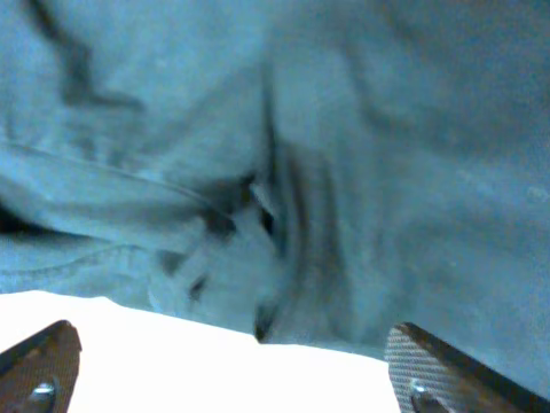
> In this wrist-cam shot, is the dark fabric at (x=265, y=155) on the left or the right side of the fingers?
Right!
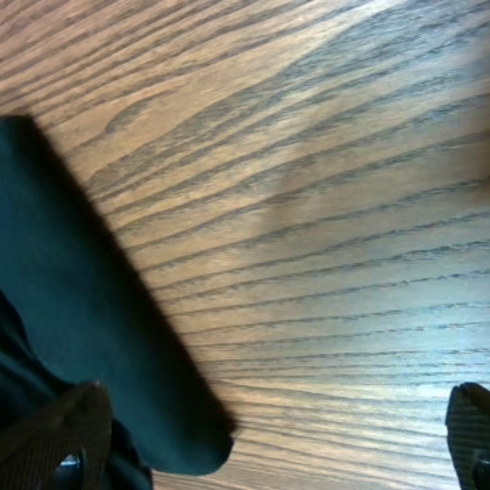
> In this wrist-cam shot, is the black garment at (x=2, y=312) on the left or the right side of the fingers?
Left!
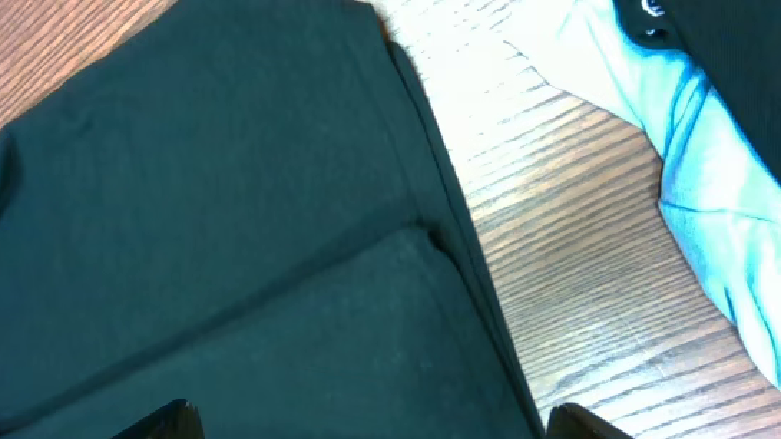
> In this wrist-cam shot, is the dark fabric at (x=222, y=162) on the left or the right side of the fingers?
Left!
